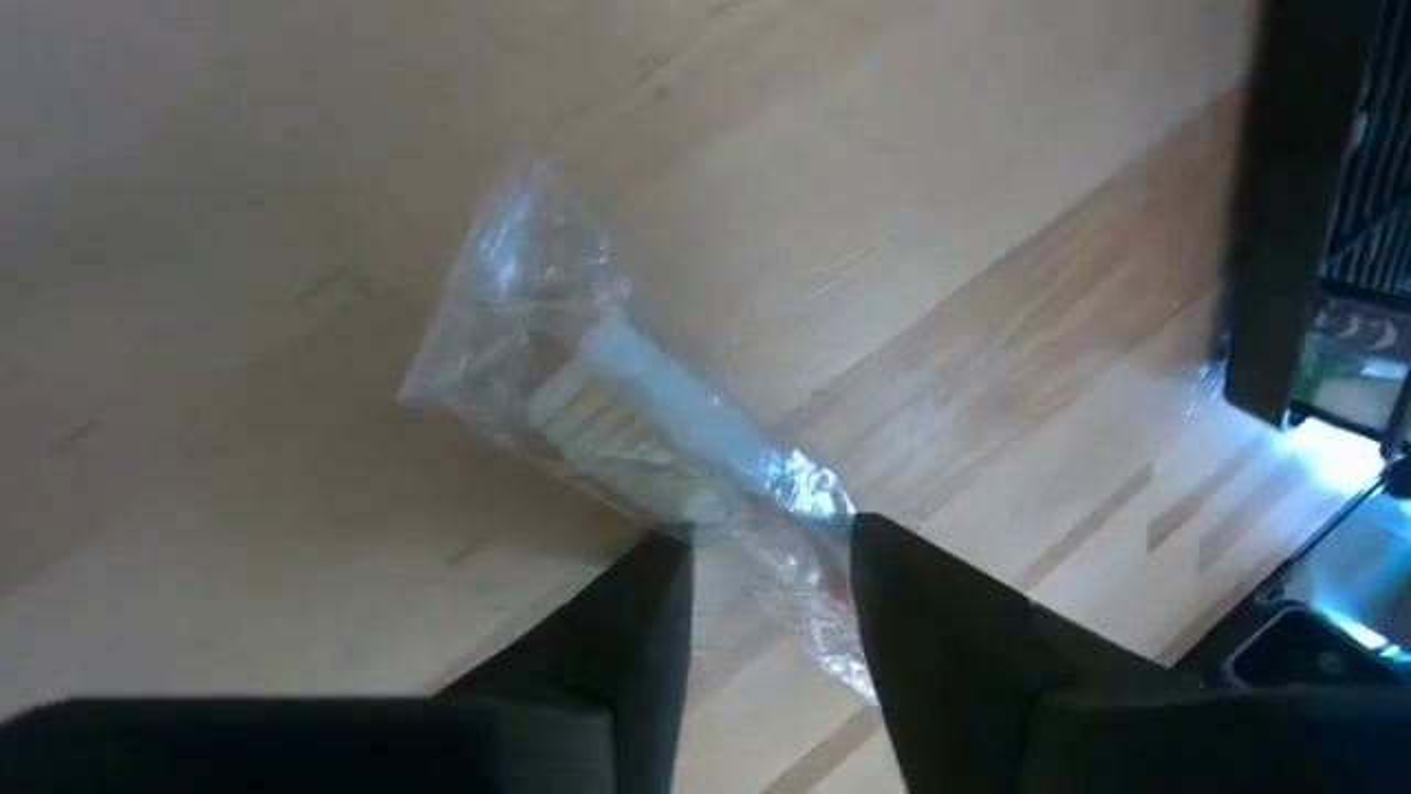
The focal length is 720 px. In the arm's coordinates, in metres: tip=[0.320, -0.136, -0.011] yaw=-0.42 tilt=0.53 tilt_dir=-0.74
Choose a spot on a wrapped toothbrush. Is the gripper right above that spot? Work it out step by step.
Wrapped toothbrush: pixel (664, 444)
Going straight down, the gripper lands at: (767, 519)
Offset right in the image ≈ -0.016 m
Offset up in the image ≈ 0.019 m
Image right, in the arm's axes = (cos(yaw), sin(yaw)) = (cos(-0.42), sin(-0.42)) = (0.913, -0.408)
Image up, in the arm's axes = (-sin(yaw), cos(yaw)) = (0.408, 0.913)
Move = offset right · image right + offset up · image up = -0.016 · (0.913, -0.408) + 0.019 · (0.408, 0.913) = (-0.007, 0.024) m
New position = tip + move = (0.320, -0.136) + (-0.007, 0.024) = (0.313, -0.112) m
Length of the move = √((-0.007)² + 0.024²) = 0.025 m
Lined up (within 0.02 m)? 0.025 ≥ 0.02, so no
